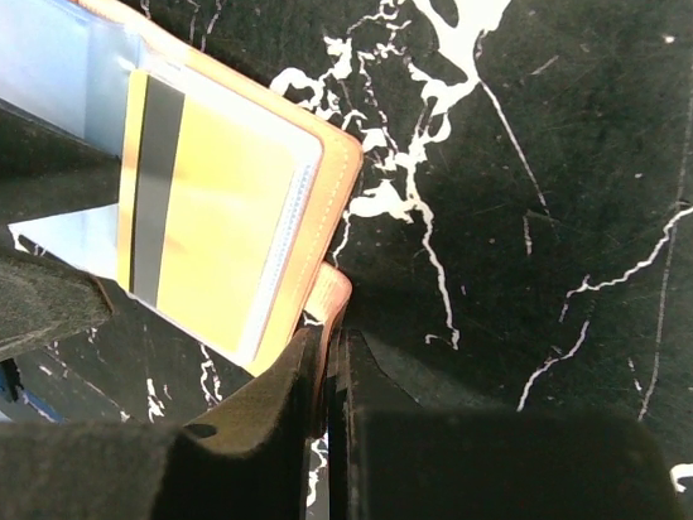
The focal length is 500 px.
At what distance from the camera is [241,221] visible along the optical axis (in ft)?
0.505

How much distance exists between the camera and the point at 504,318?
13.1cm

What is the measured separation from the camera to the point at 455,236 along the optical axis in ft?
0.424

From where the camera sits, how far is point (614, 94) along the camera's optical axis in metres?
0.098

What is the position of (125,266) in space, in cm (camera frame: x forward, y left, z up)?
(18.8, 8.3, -0.3)

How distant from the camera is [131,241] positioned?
0.181 meters

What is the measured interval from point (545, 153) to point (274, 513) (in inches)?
3.58

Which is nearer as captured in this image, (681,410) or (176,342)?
(681,410)

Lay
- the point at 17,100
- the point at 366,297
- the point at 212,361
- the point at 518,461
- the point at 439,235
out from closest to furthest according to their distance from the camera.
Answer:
the point at 518,461
the point at 439,235
the point at 366,297
the point at 17,100
the point at 212,361

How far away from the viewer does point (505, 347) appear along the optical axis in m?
0.135

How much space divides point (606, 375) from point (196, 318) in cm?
13.6

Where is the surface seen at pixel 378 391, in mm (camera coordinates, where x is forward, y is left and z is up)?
(91, -6, -25)

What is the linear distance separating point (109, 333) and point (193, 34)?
165mm

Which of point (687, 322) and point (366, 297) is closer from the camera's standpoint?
point (687, 322)

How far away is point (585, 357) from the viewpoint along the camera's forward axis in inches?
4.89

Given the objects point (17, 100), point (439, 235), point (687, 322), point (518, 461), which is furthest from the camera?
point (17, 100)

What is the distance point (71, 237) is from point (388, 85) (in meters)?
0.146

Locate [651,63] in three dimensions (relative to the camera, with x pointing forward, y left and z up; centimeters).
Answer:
(9.3, -5.8, 3.7)

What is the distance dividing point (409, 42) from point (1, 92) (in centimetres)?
15.1

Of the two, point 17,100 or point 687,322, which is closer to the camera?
point 687,322

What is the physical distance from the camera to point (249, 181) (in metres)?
0.146

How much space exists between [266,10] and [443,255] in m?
0.078

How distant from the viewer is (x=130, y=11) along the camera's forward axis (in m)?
0.150
